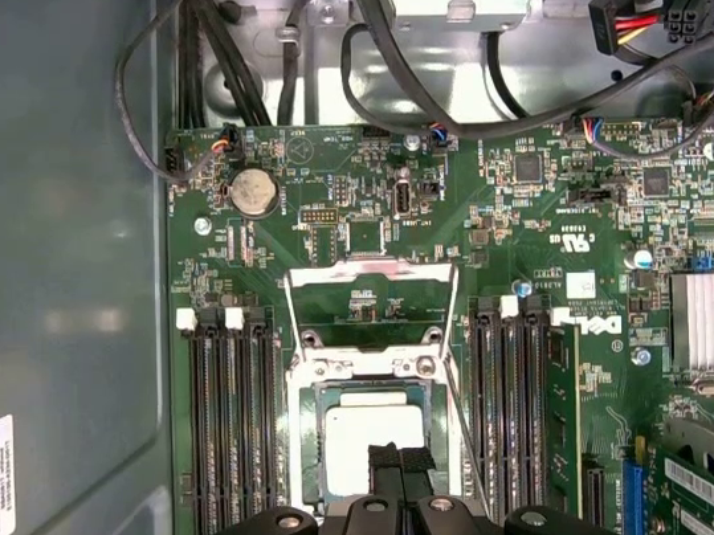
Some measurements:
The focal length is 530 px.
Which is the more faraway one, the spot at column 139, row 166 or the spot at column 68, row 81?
the spot at column 139, row 166

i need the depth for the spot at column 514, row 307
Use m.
0.215m

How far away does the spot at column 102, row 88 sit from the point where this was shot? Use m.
0.185m

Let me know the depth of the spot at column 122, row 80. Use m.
0.197m

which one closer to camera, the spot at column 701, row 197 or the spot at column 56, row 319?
the spot at column 56, row 319

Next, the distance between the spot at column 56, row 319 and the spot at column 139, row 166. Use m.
0.083m

